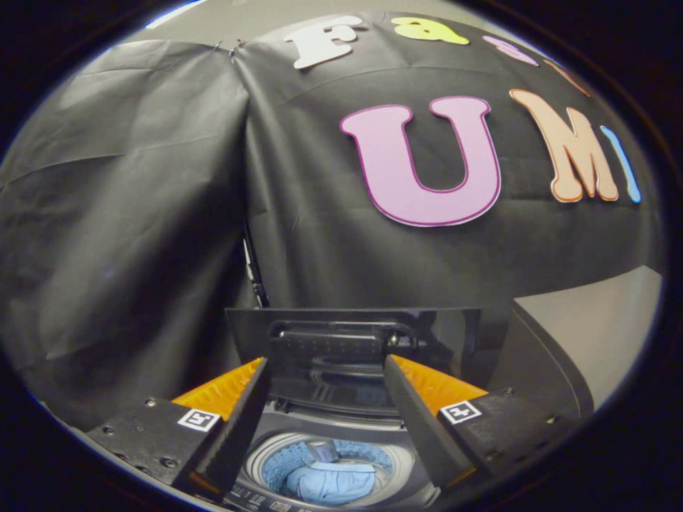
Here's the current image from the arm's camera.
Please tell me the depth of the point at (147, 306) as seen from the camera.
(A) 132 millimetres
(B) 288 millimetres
(B)
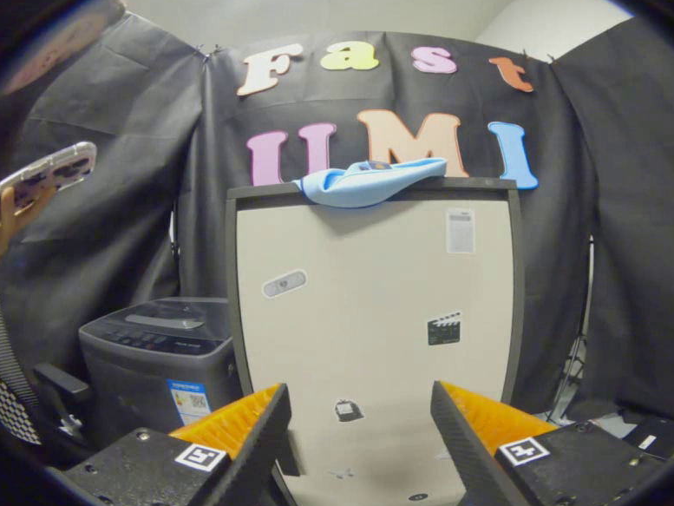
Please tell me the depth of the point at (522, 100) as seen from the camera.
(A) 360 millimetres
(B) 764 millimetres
(B)
